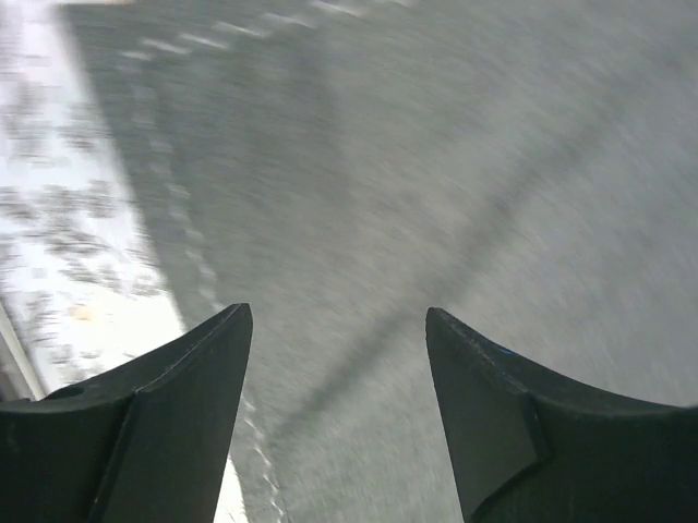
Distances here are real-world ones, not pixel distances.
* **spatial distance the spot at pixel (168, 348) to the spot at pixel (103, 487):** 4 centimetres.
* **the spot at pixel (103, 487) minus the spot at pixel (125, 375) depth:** -2 centimetres.
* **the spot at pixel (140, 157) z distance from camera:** 20 centimetres.
